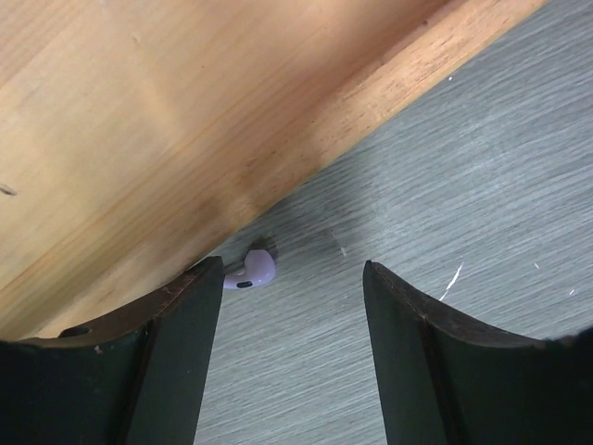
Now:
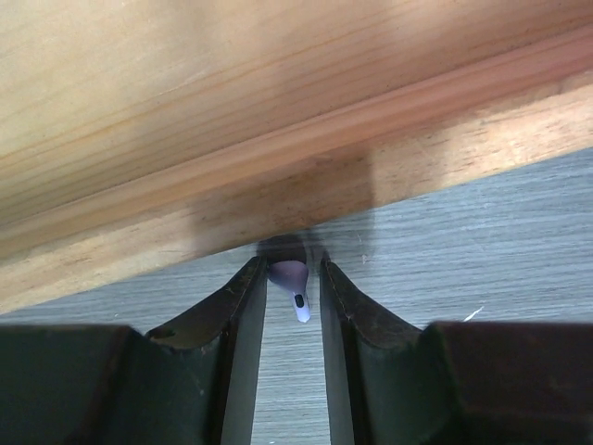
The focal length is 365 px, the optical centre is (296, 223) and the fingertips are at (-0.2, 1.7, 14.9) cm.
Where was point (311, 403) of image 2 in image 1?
[353, 407]
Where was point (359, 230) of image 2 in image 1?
[329, 227]
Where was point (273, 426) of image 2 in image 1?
[328, 444]
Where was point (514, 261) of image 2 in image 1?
[469, 212]
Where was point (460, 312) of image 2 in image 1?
[446, 273]
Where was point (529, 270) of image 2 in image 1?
[485, 215]
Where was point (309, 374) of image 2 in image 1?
[339, 376]
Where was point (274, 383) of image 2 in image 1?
[312, 396]
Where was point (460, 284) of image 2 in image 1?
[433, 247]
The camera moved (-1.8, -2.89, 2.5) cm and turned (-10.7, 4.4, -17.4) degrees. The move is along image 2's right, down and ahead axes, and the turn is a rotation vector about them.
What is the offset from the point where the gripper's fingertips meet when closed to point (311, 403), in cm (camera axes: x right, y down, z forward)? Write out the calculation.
In image 1: (353, 407)
Lens distortion: small
With the camera's turn undone = (353, 407) rotated by (10.7, -4.4, 17.4) degrees = (279, 332)
Shift in y = 332 - 403 = -71 px
Pixels from centre = 332 - 223 = 109 px
Depth = (focal length × move down - pixels from centre × move ahead) / shift = (365 × (-2.89) - 109 × 2.5) / (-71) = (-1054.85 - 272.5) / (-71) = -1327.35 / (-71) = 18.7 cm
Right of the camera = (x - centre x) × depth / focal length = (311 - 296) × 18.7 / 365 = 0.8 cm
Down from the camera = (y - centre y) × depth / focal length = (403 - 223) × 18.7 / 365 = 9.2 cm
Offset = (right, down, depth) - fingertips = (0.8, 9.2, 18.7) - (-0.2, 1.7, 14.9) = (1.0, 7.5, 3.8) cm
If I closed now, would that point be between the fingertips? no
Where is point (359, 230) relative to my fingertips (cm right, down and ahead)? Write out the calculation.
In image 1: (329, 227)
Lens distortion: small
With the camera's turn undone = (329, 227) rotated by (10.7, -4.4, 17.4) degrees = (309, 165)
Shift in y = 165 - 230 = -65 px
Pixels from centre = 165 - 223 = -58 px
Depth = (focal length × move down - pixels from centre × move ahead) / shift = (365 × (-2.89) - (-58) × 2.5) / (-65) = (-1054.85 - (-145)) / (-65) = -909.85 / (-65) = 14.0 cm
Right of the camera = (x - centre x) × depth / focal length = (359 - 296) × 14.0 / 365 = 2.4 cm
Down from the camera = (y - centre y) × depth / focal length = (230 - 223) × 14.0 / 365 = 0.3 cm
Offset = (right, down, depth) - fingertips = (2.4, 0.3, 14.0) - (-0.2, 1.7, 14.9) = (2.6, -1.4, -0.9) cm
If I closed now, would that point be between the fingertips? maybe
